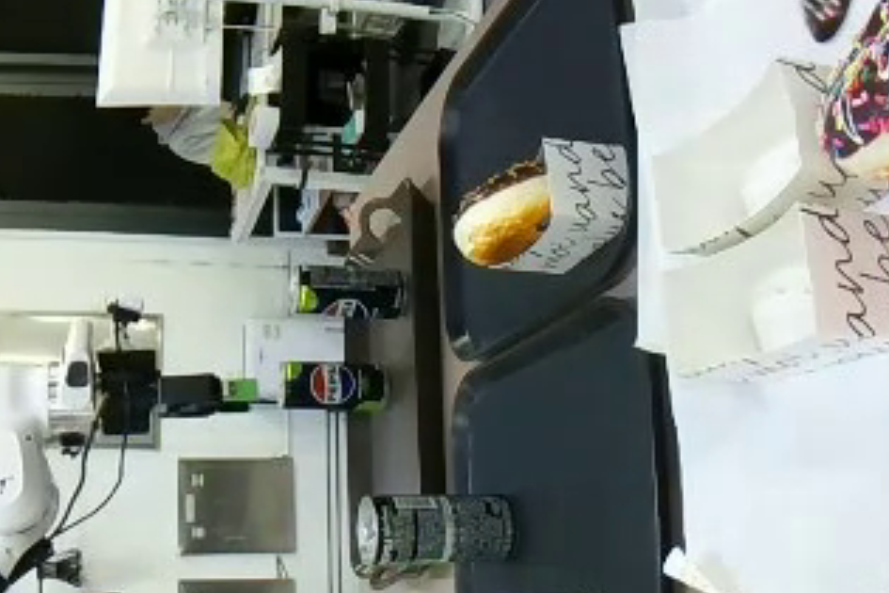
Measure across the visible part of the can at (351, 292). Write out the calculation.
Actual size ≈ 11.5 cm
Edges: (292, 292), (404, 292)
Size in pixels = 404 − 292 = 112 px
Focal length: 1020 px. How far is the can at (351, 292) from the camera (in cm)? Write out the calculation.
Depth = focal length × actual size / size in pixels = 1020 × 11.5 / 112 = 104.7 cm
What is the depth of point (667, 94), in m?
0.499
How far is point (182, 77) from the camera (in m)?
2.396
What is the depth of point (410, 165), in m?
1.040
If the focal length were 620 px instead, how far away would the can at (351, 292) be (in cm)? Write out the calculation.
Depth = focal length × actual size / size in pixels = 620 × 11.5 / 112 = 63.7 cm
